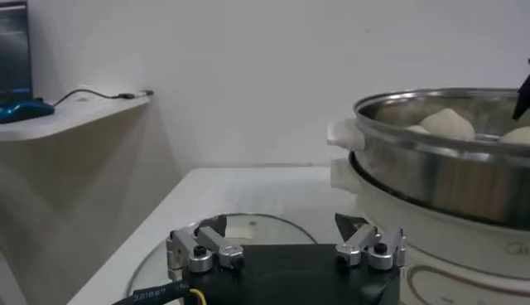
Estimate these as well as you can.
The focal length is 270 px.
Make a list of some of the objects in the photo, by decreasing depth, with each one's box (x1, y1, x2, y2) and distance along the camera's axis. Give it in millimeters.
- blue computer mouse: [0, 101, 55, 123]; 479 mm
- white steamed bun: [420, 109, 475, 139]; 385 mm
- white electric steamer pot: [327, 89, 530, 305]; 240 mm
- stainless steel steamer basket: [350, 88, 530, 230]; 221 mm

